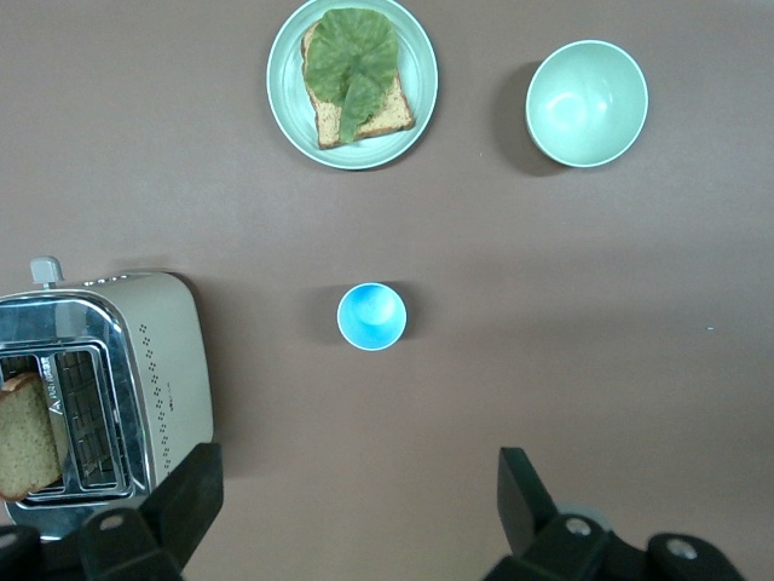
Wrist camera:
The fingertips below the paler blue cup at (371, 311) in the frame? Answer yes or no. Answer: yes
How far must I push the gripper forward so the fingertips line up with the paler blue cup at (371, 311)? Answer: ~439 mm
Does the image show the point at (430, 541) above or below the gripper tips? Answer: below
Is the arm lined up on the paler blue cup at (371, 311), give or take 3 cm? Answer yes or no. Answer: yes
